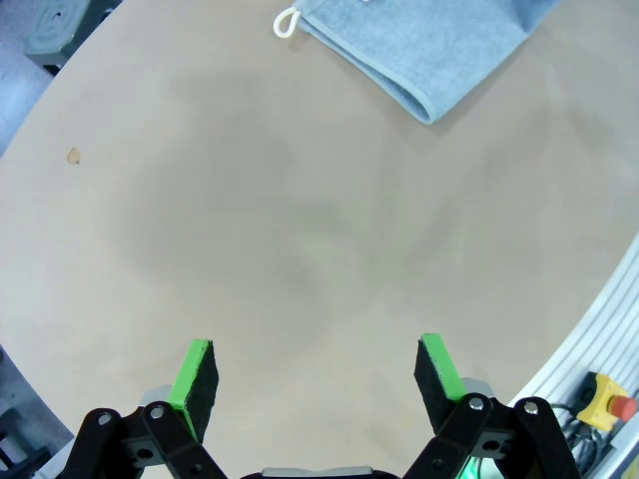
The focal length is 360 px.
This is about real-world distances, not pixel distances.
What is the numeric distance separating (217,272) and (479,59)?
1.042ft

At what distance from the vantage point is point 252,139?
0.30m

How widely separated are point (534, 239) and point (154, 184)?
358 millimetres

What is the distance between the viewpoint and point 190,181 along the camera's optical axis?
30.1 centimetres

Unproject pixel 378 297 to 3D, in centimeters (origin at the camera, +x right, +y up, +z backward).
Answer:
(5.2, -4.5, -30.7)

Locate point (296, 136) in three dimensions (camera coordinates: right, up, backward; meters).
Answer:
(-0.019, 0.093, -0.299)

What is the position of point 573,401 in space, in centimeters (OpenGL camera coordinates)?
(42.0, -25.8, -45.2)

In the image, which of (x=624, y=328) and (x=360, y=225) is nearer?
(x=360, y=225)

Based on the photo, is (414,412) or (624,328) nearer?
(414,412)

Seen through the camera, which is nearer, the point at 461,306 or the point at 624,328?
the point at 461,306

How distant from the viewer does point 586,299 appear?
0.31m

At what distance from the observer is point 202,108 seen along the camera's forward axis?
0.30 meters

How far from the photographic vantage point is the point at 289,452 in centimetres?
31.6

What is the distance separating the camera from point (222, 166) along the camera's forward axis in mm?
301

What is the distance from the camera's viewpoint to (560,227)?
30.4cm

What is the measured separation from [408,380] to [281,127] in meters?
0.25

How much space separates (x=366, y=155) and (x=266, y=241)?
0.11m

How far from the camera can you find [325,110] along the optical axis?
0.30 m

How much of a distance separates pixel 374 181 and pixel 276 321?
0.15 meters

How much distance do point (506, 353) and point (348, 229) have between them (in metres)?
0.20

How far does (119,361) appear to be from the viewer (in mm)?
311
